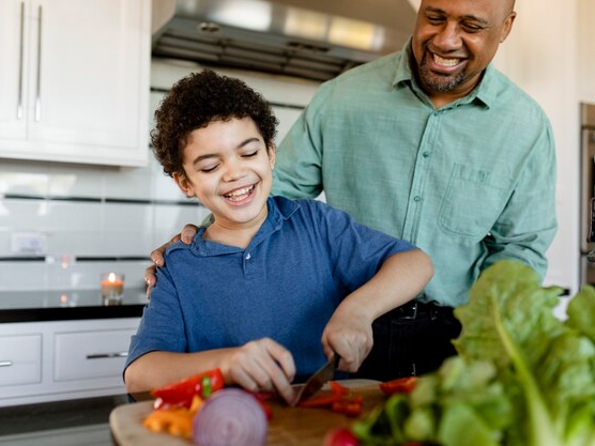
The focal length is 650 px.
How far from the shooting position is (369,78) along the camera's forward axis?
4.89ft

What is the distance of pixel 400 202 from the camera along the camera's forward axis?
140cm

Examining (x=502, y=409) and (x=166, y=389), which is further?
(x=166, y=389)

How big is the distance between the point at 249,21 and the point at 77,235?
3.48ft

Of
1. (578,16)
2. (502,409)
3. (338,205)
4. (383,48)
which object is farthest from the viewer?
(578,16)

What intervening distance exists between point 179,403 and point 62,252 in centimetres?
192

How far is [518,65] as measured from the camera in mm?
2871

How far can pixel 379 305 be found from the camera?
98cm

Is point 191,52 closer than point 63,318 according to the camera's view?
No

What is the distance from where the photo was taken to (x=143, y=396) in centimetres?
85

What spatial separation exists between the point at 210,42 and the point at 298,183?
114cm

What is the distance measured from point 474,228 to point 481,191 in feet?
0.26

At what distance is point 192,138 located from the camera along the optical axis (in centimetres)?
105

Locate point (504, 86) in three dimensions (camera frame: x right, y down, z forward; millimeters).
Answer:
(452, -299, 1419)

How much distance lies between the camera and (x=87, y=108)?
2.30m

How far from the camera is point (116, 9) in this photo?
2356mm

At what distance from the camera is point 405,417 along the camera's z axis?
18.9 inches

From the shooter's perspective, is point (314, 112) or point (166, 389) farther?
point (314, 112)

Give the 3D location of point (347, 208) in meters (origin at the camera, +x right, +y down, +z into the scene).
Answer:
(0.11, -0.03, 1.46)

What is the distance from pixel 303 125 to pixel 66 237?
138 cm

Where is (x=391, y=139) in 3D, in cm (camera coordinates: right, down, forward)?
(21, -18, 143)

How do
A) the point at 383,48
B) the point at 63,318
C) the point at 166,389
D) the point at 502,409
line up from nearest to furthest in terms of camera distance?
the point at 502,409 < the point at 166,389 < the point at 63,318 < the point at 383,48

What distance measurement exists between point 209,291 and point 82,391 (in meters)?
1.22
